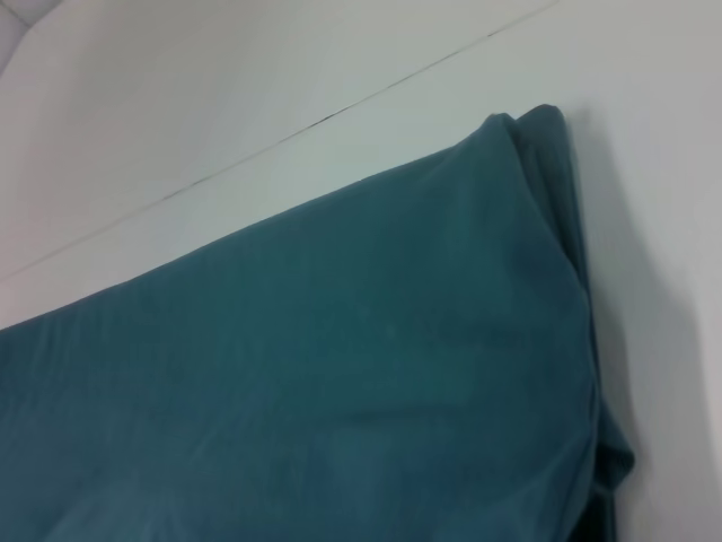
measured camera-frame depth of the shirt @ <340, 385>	0.288 meters
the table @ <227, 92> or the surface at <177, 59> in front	the table @ <227, 92>
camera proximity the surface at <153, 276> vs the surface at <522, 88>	the surface at <522, 88>
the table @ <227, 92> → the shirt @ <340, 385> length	0.315 meters
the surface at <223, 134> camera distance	0.489 meters
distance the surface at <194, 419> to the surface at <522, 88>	0.223 meters
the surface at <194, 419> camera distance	0.333 meters
